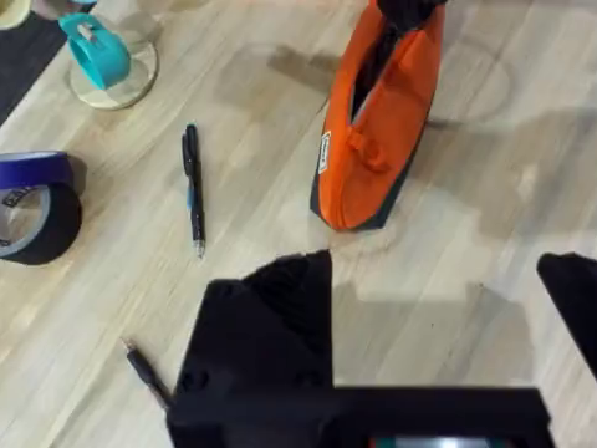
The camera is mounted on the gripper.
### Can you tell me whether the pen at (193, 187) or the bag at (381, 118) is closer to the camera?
the bag

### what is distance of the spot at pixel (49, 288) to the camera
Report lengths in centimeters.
about 48.1 centimeters

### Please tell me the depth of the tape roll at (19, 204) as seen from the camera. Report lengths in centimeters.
about 50.6 centimeters

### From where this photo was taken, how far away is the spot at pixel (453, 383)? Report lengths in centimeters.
about 39.0 centimeters

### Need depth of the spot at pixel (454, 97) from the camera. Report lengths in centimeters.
about 45.6 centimeters

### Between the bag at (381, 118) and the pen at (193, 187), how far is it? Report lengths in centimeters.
about 20.8 centimeters

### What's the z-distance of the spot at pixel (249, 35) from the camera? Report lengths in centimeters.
about 51.7 centimeters

